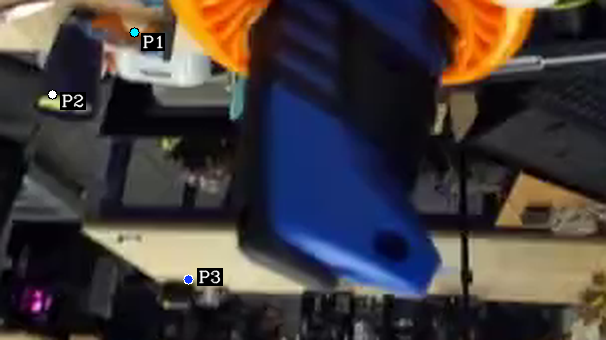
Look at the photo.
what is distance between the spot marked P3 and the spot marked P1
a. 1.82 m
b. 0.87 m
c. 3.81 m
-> a
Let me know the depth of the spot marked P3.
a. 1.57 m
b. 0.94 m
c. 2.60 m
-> c
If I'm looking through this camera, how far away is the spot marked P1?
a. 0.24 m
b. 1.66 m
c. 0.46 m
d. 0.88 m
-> d
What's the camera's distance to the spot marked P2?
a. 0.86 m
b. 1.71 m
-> a
